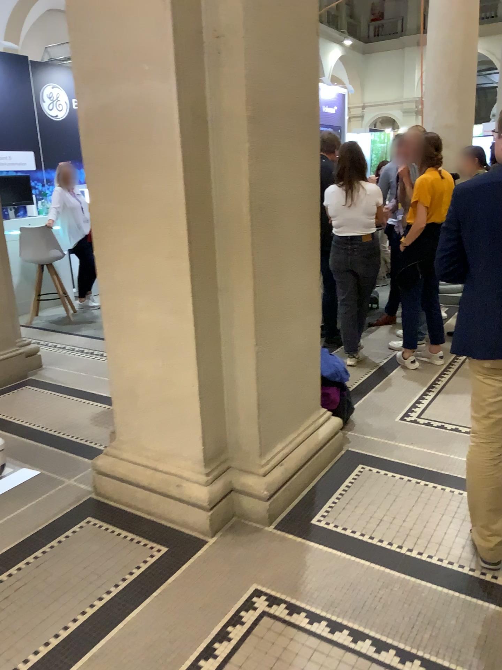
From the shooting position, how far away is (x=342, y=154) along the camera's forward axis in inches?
160

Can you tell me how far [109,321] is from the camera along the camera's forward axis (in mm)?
2539

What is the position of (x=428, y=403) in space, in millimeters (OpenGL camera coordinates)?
(1151, -455, -3627)

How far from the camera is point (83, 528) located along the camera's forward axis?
249cm

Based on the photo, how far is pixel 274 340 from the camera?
253 centimetres

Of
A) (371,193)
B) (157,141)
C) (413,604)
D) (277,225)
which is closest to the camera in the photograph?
(413,604)

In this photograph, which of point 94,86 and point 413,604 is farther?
point 94,86

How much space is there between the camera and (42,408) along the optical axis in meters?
3.86

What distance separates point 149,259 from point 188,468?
93 centimetres

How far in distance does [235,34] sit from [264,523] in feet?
6.51

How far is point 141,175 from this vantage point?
2.23 m

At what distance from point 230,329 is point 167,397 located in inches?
16.2

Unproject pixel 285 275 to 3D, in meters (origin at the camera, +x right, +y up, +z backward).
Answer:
(0.15, 0.27, -2.55)

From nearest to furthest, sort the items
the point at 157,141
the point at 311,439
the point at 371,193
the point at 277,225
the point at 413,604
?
the point at 413,604
the point at 157,141
the point at 277,225
the point at 311,439
the point at 371,193

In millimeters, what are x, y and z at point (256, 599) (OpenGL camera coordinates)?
(15, -965, -2021)

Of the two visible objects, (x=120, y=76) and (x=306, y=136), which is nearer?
(x=120, y=76)

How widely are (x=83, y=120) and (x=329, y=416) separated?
6.37ft

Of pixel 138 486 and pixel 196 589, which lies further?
pixel 138 486

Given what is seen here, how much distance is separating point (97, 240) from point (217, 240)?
1.79ft

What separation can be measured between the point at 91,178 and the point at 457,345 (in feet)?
5.37

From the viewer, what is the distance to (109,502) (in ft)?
8.73

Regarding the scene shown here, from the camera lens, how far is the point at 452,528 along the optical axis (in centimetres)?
237

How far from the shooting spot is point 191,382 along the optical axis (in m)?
2.35
